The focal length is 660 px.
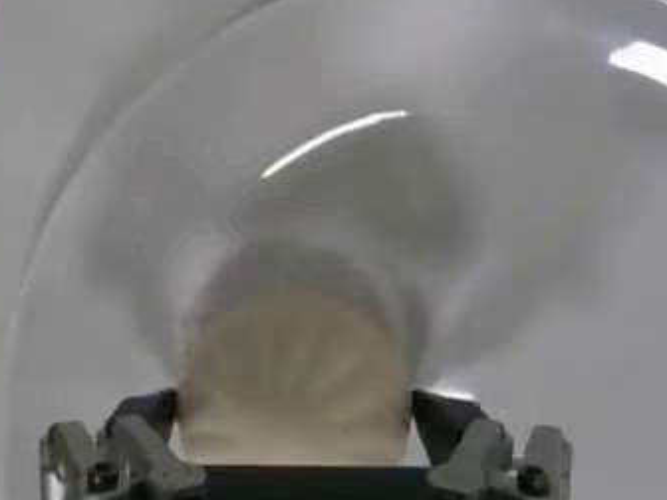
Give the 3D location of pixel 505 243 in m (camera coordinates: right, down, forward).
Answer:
(0.061, -0.002, 0.246)

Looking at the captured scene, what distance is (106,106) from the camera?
239 mm

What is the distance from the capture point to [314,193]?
0.240 meters

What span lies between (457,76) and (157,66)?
108 millimetres

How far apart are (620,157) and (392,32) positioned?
3.61 inches

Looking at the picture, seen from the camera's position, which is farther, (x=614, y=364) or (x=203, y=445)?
(x=614, y=364)

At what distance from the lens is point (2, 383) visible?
0.790 feet

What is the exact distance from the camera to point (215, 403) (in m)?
0.225

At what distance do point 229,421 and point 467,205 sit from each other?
0.114m

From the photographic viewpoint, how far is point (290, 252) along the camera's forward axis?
24.2cm

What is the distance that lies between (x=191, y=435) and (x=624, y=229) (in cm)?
17.0

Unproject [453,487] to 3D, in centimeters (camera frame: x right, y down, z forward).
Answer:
(2.7, 5.5, 15.6)

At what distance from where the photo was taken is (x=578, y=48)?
230 mm

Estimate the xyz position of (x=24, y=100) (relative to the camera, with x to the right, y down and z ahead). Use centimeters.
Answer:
(-11.7, -5.7, 23.8)

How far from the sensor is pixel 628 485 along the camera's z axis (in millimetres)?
252

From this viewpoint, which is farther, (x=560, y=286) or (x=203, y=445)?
(x=560, y=286)

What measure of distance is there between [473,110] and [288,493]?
148mm

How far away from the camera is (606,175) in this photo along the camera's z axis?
0.244 m

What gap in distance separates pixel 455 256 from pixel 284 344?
0.070 metres

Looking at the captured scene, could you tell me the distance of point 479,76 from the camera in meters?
0.235
